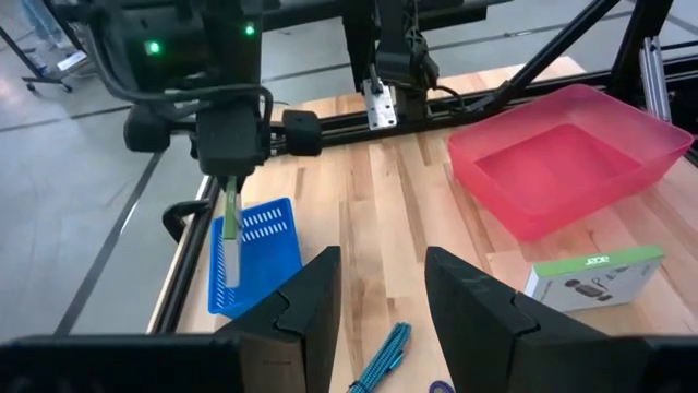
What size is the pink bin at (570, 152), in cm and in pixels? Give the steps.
Physical size ≈ 26.4 cm
Edge pixels: (476, 195), (649, 114)
Size in the image = sqrt((649 - 476)^2 + (195 - 114)^2) = 191 px
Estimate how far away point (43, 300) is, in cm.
170.1
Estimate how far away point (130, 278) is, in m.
1.707
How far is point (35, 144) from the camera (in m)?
2.879
